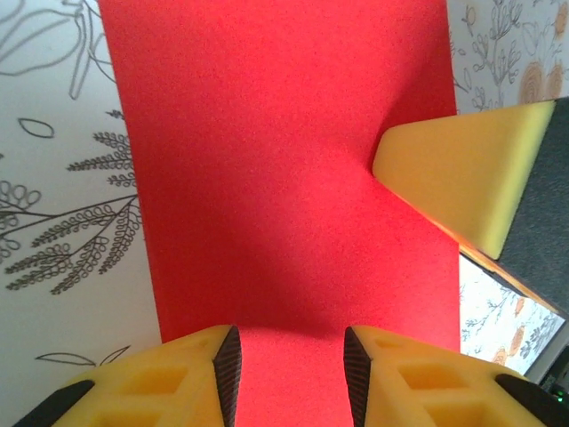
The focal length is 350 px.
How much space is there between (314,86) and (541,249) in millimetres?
66

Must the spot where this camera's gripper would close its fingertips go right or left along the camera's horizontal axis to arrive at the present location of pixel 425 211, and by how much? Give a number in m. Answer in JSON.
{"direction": "right", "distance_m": 0.034}

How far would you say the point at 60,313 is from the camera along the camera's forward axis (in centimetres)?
7.3

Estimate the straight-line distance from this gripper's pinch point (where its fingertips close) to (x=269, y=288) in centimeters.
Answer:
1.5

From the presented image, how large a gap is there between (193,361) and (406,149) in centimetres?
7.5

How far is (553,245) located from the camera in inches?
2.94

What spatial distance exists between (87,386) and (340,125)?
0.274 feet

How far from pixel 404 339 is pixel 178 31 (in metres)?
0.09

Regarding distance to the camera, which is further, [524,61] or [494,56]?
[524,61]

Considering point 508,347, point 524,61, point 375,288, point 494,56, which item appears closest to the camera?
point 375,288

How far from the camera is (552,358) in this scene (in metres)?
0.38

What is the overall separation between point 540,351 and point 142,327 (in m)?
0.42

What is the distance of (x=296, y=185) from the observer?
0.09 meters

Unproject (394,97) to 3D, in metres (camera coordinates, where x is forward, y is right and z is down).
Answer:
(0.107, 0.033, -0.036)

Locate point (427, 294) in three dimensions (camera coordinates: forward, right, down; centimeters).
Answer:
(13.3, 5.4, 3.1)

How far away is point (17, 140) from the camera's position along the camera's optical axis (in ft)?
0.21

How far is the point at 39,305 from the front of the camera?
0.07 meters

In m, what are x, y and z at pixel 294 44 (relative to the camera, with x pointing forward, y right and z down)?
(0.085, 0.002, -0.042)

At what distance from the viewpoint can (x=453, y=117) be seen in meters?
0.08

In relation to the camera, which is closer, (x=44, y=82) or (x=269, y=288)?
(x=44, y=82)

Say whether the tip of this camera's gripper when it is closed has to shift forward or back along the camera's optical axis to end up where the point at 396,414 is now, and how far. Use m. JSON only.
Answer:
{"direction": "back", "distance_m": 0.038}

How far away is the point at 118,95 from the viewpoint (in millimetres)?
72

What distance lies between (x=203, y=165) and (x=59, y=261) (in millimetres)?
36

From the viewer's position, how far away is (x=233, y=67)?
0.259ft

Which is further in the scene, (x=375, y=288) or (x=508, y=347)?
(x=508, y=347)

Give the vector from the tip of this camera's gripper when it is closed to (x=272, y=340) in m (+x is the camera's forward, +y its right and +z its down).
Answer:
(0.008, -0.006, 0.003)

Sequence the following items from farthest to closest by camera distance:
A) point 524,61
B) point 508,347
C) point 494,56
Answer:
point 508,347
point 524,61
point 494,56
